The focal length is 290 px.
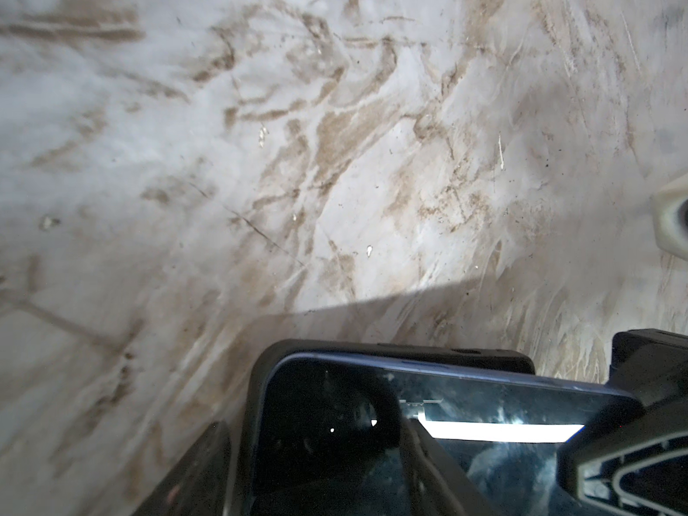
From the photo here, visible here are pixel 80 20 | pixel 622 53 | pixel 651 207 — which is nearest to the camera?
pixel 80 20

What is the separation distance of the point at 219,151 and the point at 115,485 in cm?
9.6

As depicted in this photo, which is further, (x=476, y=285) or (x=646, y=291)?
(x=646, y=291)

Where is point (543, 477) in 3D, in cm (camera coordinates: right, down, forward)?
(7.9, 8.3, 12.4)

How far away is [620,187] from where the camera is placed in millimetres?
294

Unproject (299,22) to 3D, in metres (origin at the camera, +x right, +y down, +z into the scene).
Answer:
(-0.017, -0.079, 0.108)

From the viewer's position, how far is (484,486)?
11.3cm

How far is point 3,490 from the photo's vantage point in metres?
0.061

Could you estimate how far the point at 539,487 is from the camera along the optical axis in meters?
0.124

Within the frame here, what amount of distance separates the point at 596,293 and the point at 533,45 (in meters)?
0.189

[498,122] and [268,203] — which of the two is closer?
[268,203]

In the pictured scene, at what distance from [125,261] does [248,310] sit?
0.038 m

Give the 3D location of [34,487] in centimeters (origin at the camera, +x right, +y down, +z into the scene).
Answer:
(-7.9, 5.4, 6.4)

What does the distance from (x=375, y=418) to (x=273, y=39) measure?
0.406 ft

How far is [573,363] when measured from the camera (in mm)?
247

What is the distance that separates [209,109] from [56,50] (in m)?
0.037

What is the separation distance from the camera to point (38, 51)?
6.7 centimetres

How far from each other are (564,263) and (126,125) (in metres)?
0.271

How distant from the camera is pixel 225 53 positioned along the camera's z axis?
9.3 cm

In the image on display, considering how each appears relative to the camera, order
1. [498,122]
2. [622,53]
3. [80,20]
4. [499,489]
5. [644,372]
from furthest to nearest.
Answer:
[622,53] → [498,122] → [644,372] → [499,489] → [80,20]

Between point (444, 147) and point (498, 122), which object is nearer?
point (444, 147)

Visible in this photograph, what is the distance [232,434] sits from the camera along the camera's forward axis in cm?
9.3

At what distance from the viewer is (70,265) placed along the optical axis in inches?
2.73
